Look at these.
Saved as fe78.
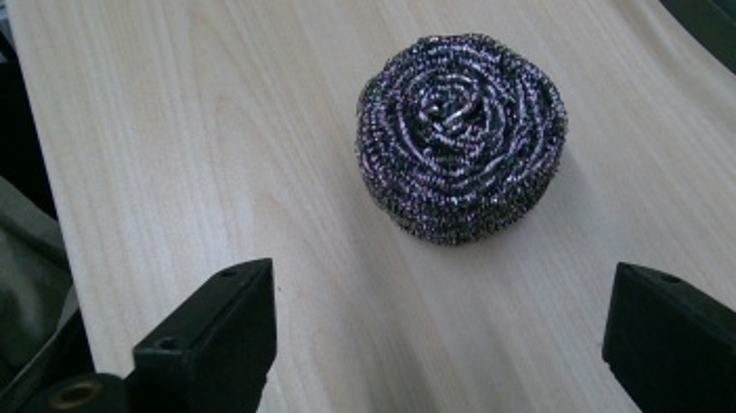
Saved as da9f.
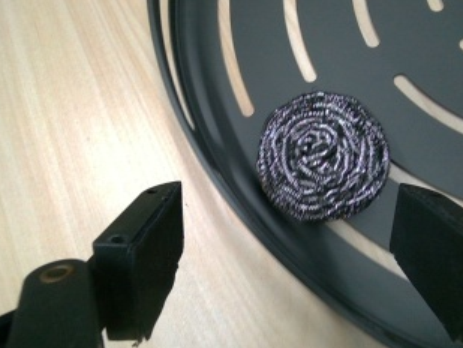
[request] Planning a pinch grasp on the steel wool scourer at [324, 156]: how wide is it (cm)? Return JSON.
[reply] {"answer_cm": 5.7}
